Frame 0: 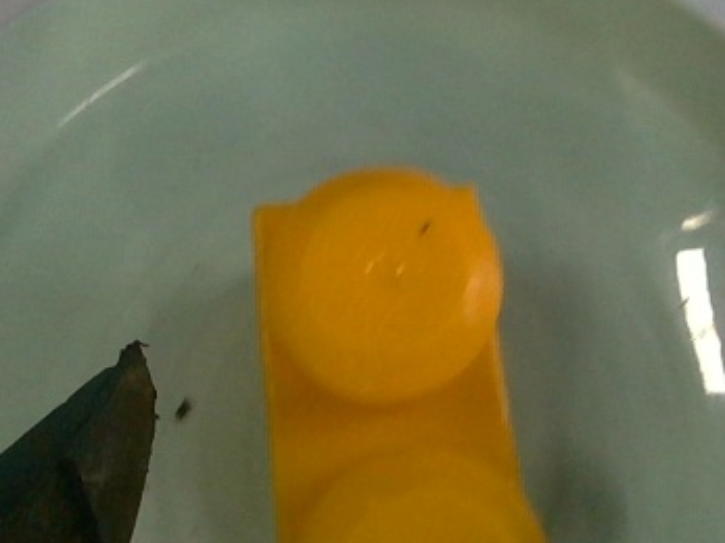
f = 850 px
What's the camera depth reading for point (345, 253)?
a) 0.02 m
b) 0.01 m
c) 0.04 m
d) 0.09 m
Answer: d
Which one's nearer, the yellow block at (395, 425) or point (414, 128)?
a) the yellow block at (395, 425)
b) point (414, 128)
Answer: a
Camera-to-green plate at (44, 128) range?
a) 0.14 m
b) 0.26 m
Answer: a
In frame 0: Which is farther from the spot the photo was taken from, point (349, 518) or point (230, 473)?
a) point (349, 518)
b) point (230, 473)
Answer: b
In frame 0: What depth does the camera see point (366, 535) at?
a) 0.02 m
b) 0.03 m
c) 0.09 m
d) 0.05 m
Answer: c
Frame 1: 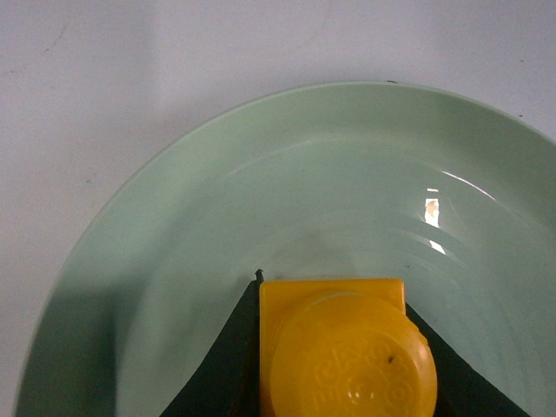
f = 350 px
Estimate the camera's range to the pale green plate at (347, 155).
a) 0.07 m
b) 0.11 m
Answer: b
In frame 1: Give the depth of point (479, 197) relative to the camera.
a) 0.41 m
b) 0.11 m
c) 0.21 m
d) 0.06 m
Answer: b
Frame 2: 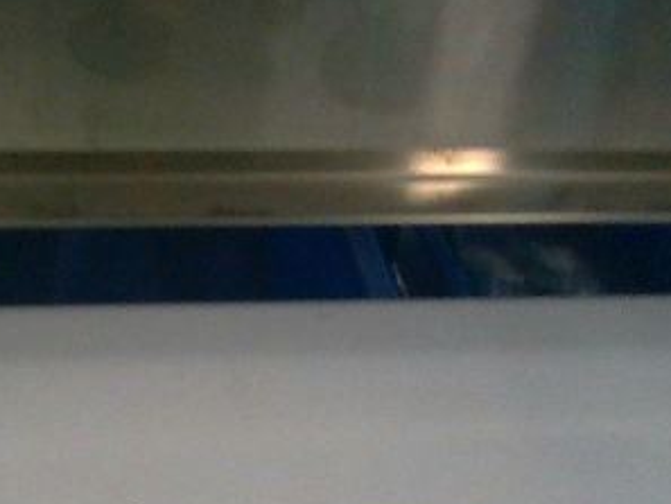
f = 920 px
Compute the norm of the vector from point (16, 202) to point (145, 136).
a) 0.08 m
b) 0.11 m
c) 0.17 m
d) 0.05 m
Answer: d
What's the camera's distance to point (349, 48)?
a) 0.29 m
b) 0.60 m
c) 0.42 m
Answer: a
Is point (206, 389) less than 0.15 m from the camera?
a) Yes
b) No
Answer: b
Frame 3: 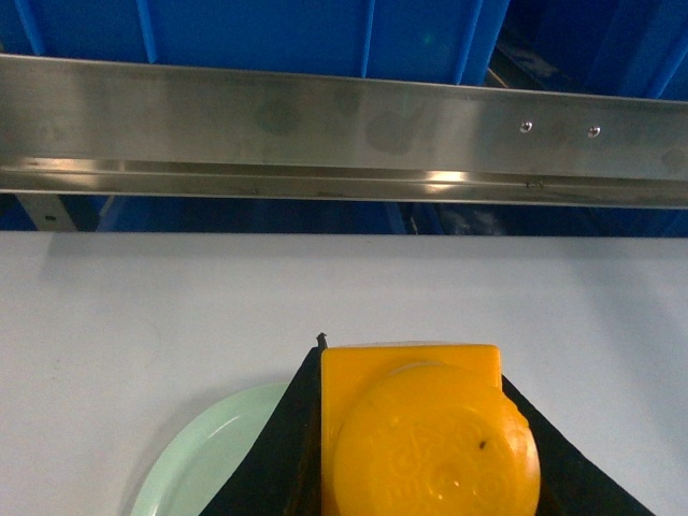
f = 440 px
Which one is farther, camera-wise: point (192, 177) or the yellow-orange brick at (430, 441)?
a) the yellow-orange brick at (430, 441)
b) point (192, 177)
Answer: b
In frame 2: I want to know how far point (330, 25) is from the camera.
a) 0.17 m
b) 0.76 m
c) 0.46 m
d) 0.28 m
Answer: d
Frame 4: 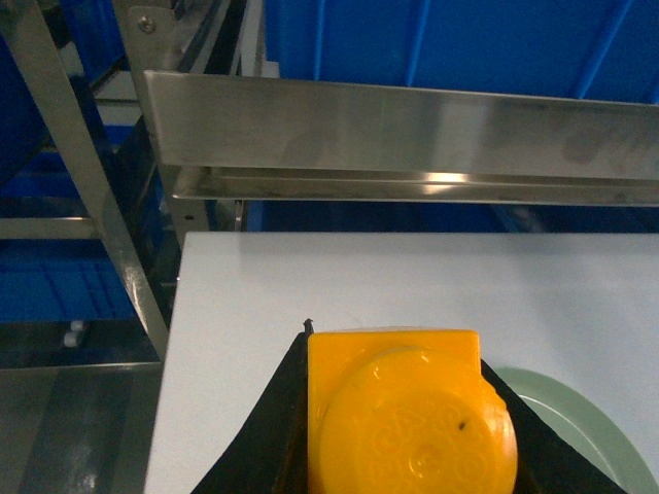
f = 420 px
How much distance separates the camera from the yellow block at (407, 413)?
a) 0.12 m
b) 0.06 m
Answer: b
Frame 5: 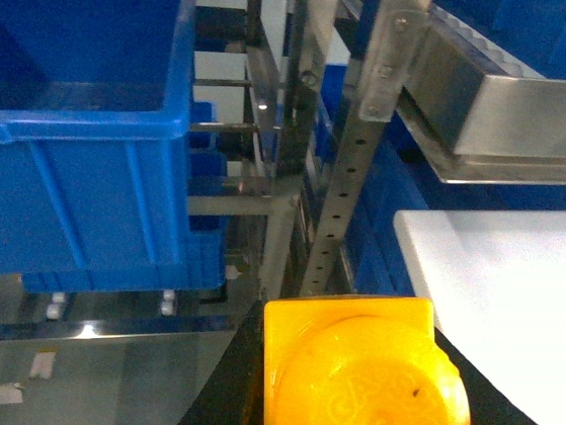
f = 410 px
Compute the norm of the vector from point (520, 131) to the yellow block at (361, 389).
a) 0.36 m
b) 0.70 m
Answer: a
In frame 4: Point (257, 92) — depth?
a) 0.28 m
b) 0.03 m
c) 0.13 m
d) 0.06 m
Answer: a
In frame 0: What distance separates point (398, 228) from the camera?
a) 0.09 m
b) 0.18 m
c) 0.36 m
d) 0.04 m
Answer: a
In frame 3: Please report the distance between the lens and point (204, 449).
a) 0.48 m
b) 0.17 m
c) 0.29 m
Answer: c
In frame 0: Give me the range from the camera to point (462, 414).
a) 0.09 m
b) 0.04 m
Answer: a
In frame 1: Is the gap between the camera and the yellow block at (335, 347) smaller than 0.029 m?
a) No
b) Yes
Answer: a
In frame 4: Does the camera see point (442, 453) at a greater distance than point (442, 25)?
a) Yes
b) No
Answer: b
